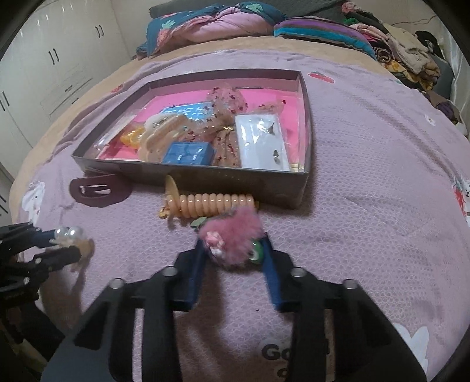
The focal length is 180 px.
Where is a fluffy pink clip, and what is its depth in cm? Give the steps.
Location: (229, 235)
Opposite edges: (209, 249), (261, 226)
Apparent size = sqrt((261 - 209)^2 + (249 - 226)^2) = 57 px
Real size ≈ 3.4 cm
Depth = focal length * real size / apparent size = 180 * 3.4 / 57 = 10.7 cm
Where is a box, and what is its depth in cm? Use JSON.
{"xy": [281, 189], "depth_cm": 12.1}
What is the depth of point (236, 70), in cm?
25.4
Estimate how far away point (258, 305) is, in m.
0.10
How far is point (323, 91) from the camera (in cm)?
23.5
